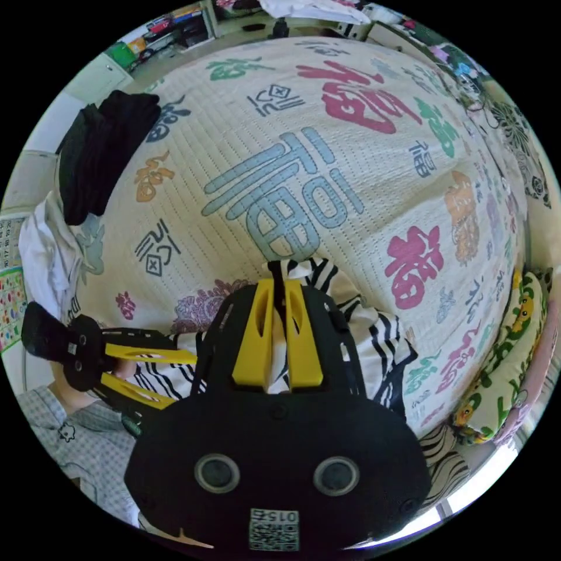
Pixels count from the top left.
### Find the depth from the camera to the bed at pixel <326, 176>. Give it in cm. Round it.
16

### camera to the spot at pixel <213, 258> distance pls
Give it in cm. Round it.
17

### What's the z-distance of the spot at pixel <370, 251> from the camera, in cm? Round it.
19

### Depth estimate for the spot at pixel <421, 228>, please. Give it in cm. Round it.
18

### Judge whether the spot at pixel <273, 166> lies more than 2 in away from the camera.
Yep

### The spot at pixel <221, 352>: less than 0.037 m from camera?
Nope

